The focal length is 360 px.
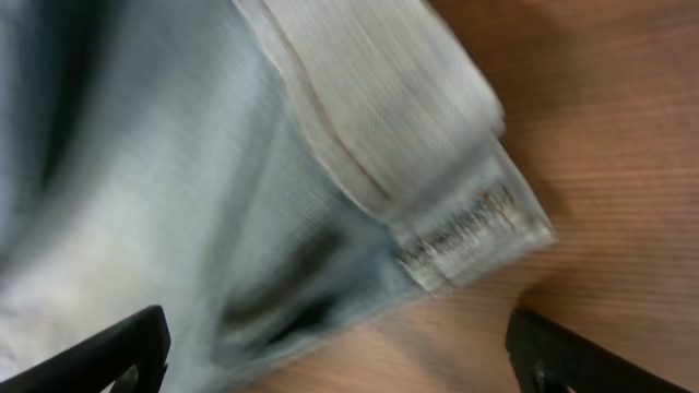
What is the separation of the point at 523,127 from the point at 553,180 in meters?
0.015

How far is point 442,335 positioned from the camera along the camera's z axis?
0.108 m

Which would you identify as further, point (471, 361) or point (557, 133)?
point (471, 361)

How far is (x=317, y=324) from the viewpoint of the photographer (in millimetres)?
127

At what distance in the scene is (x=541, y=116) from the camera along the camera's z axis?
0.272ft

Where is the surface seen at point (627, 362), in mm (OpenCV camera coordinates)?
(52, 31, 65)

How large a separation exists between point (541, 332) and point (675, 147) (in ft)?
0.159

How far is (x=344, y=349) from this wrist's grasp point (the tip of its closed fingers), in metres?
0.039

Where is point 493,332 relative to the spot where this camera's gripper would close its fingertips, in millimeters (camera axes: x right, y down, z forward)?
(42, 4, 6)

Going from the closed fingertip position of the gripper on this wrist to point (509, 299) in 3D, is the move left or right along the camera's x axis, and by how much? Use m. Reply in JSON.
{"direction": "right", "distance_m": 0.045}

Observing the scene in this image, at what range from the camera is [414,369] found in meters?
0.116

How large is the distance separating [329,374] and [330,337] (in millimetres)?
17

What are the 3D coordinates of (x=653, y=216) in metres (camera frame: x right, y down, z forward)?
(0.068, 0.005, 0.078)

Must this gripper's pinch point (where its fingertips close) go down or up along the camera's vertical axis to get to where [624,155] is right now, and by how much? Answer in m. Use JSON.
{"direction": "up", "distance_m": 0.044}

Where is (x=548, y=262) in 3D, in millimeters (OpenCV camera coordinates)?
(52, 17, 90)

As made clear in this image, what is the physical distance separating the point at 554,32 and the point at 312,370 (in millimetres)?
134

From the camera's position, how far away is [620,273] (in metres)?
0.083

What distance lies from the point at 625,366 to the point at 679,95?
0.055m

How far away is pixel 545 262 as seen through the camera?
90 mm

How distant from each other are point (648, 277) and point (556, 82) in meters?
0.050

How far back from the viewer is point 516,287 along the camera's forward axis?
0.095m

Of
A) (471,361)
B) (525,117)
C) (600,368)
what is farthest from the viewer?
(471,361)

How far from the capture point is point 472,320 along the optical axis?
103 millimetres

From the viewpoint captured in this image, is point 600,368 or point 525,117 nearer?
point 600,368

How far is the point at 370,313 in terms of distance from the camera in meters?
0.116

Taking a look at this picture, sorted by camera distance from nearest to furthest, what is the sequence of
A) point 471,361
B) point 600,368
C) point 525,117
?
point 600,368 → point 525,117 → point 471,361
